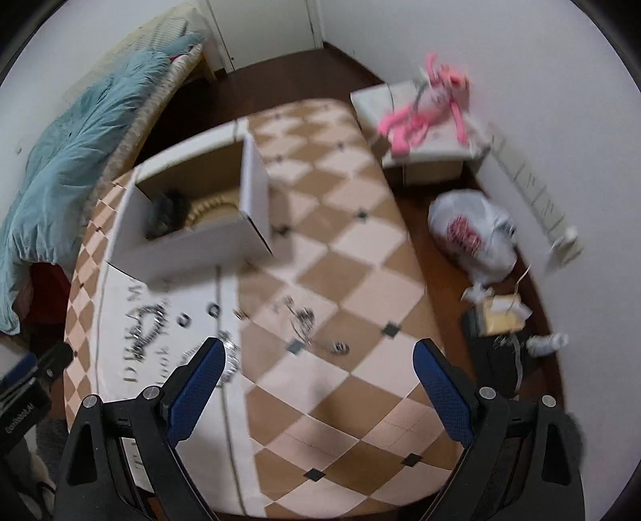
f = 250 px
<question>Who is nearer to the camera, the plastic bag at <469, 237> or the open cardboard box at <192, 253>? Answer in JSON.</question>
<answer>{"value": "open cardboard box"}</answer>
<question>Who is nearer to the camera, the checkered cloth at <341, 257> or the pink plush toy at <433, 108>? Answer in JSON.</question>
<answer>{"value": "checkered cloth"}</answer>
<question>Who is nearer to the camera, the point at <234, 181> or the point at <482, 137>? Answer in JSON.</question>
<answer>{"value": "point at <234, 181>"}</answer>
